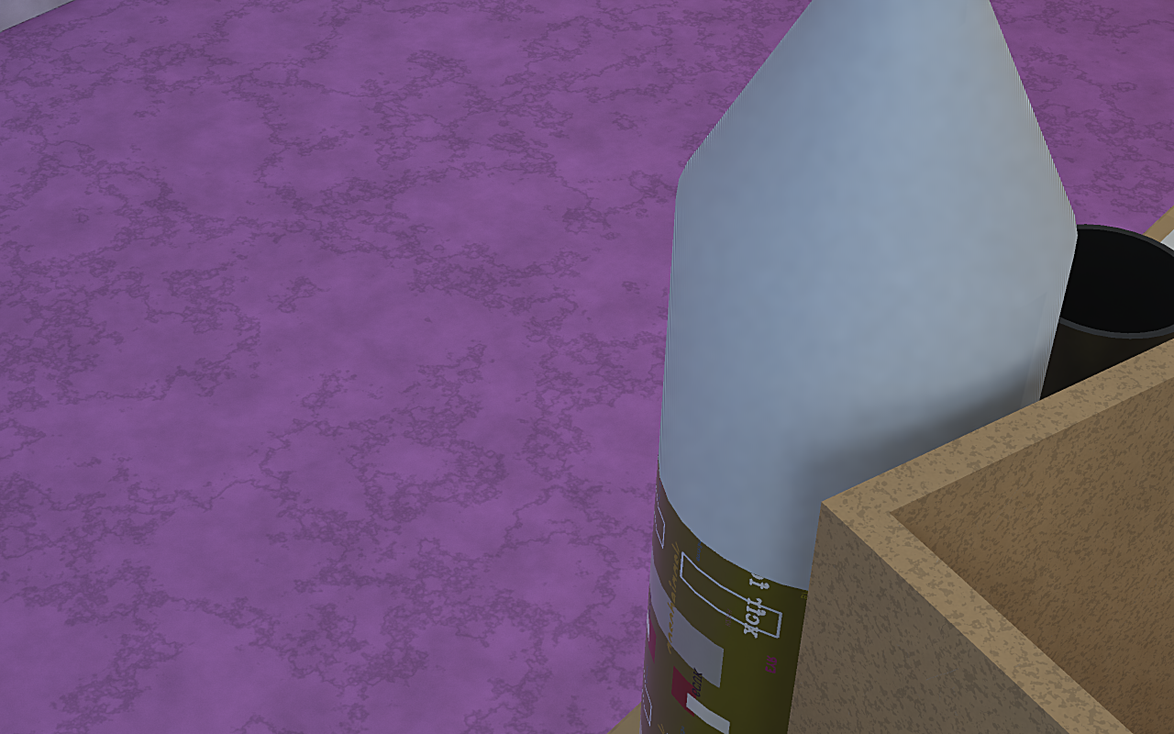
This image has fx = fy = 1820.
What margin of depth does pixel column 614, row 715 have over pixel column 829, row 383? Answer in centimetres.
My estimate is 108.1 cm.
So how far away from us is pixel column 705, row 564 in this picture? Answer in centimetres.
43.3 cm, roughly.
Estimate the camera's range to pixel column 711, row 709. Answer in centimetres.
Somewhere near 45.9 cm.
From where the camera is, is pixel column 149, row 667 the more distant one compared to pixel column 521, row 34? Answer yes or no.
No.
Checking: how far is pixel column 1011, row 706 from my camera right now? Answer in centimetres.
Looks like 31.7 cm.
